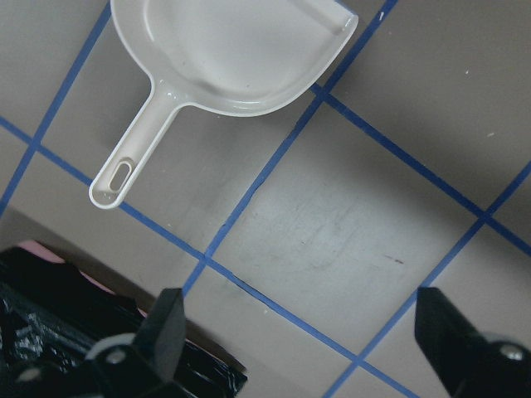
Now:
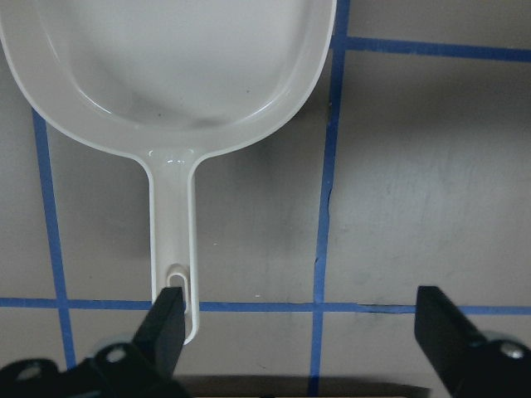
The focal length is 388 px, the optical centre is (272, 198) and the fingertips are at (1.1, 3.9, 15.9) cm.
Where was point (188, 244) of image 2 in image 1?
[145, 151]
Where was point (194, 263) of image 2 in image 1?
[141, 166]
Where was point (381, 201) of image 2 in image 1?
[288, 212]
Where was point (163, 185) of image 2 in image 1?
[155, 105]
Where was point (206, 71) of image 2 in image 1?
[230, 56]
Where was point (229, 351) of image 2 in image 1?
[125, 251]
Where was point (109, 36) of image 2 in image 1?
out of view
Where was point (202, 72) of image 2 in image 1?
[228, 55]
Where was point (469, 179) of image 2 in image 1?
[352, 233]
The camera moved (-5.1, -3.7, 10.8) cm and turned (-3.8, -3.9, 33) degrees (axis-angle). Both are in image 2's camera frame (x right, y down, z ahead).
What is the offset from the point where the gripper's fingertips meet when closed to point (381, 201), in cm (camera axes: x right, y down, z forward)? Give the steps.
Match in image 1: (288, 212)
Lens distortion: small
Corrected for the turn = (288, 212) rotated by (3.8, 3.9, -33) degrees = (311, 169)
Shift in x = 311 - 381 = -70 px
Pixels from centre = 311 - 272 = 39 px
Depth = (focal length × move right - pixels from centre × move ahead) / shift = (388 × (-5.1) - 39 × 10.8) / (-70) = (-1978.8 - 421.2) / (-70) = -2400 / (-70) = 34.3 cm
Right of the camera = (x - centre x) × depth / focal length = (381 - 272) × 34.3 / 388 = 9.6 cm
Down from the camera = (y - centre y) × depth / focal length = (201 - 198) × 34.3 / 388 = 0.3 cm
Offset = (right, down, depth) - fingertips = (9.6, 0.3, 34.3) - (1.1, 3.9, 15.9) = (8.5, -3.6, 18.4) cm
Between the fingers? no
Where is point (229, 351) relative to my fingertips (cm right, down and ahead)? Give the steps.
Match in image 1: (125, 251)
Lens distortion: small
Corrected for the turn = (125, 251) rotated by (3.8, 3.9, -33) degrees = (198, 287)
Shift in y = 287 - 351 = -64 px
Pixels from centre = 287 - 198 = 89 px
Depth = (focal length × move down - pixels from centre × move ahead) / shift = (388 × (-3.7) - 89 × 10.8) / (-64) = (-1435.6 - 961.2) / (-64) = -2396.8 / (-64) = 37.5 cm
Right of the camera = (x - centre x) × depth / focal length = (229 - 272) × 37.5 / 388 = -4.2 cm
Down from the camera = (y - centre y) × depth / focal length = (351 - 198) × 37.5 / 388 = 14.8 cm
Offset = (right, down, depth) - fingertips = (-4.2, 14.8, 37.5) - (1.1, 3.9, 15.9) = (-5.3, 10.9, 21.6) cm
Between the fingers? no
